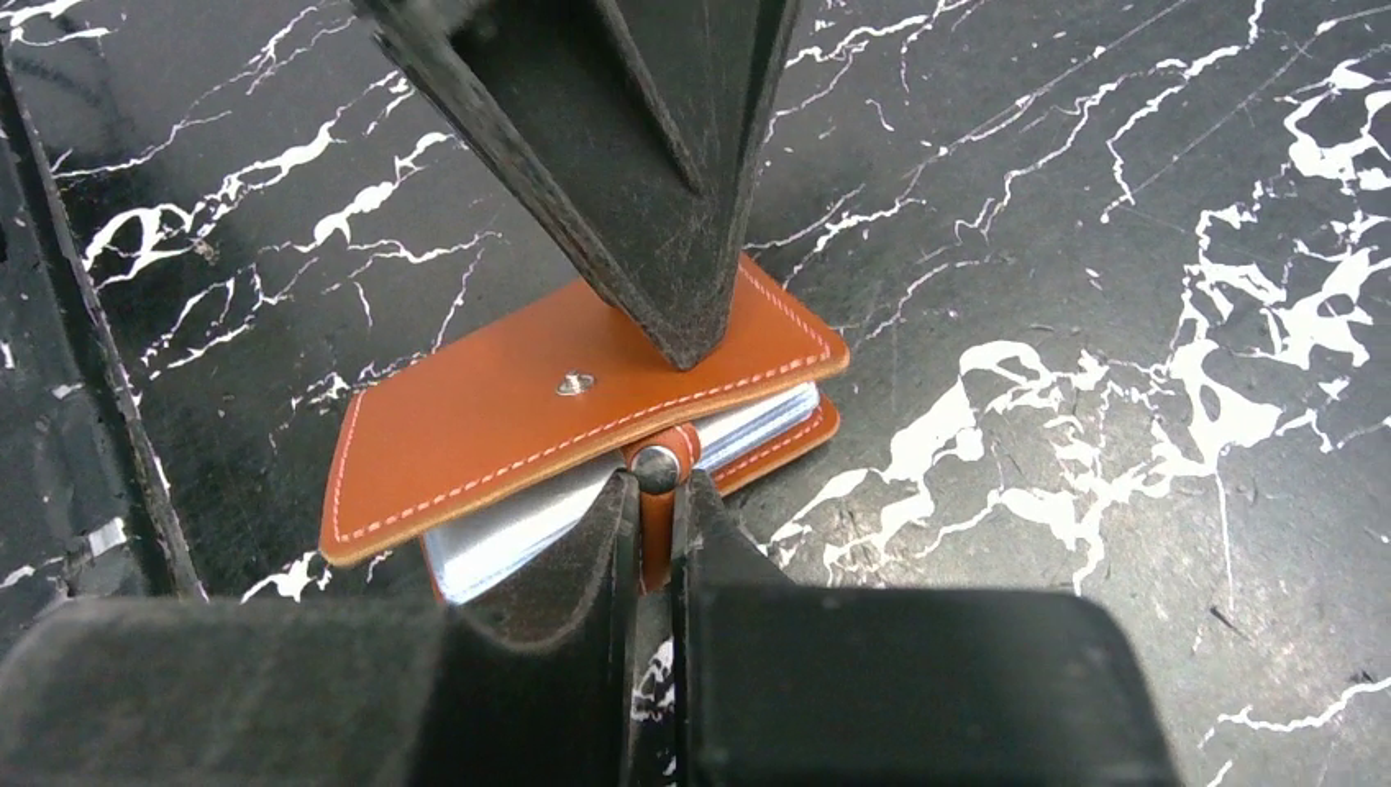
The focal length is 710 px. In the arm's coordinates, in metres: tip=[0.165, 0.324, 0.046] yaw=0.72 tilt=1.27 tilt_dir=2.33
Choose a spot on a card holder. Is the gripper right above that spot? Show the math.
Card holder: at (553, 389)
Where the gripper would land: (681, 520)
Gap right in the image ~ -0.021 m
Gap up in the image ~ 0.020 m
Image right, in the arm's axes = (cos(yaw), sin(yaw)) = (cos(0.72), sin(0.72)) = (0.752, 0.659)
Image up, in the arm's axes = (-sin(yaw), cos(yaw)) = (-0.659, 0.752)
Move = gap right * image right + gap up * image up = -0.021 * (0.752, 0.659) + 0.020 * (-0.659, 0.752) = (-0.029, 0.001) m
Target = tip + move = (0.165, 0.324) + (-0.029, 0.001) = (0.136, 0.325) m
Length of the move = sqrt((-0.029)**2 + 0.001**2) = 0.029 m
Lined up (within 0.02 m)? 0.029 >= 0.02, so no
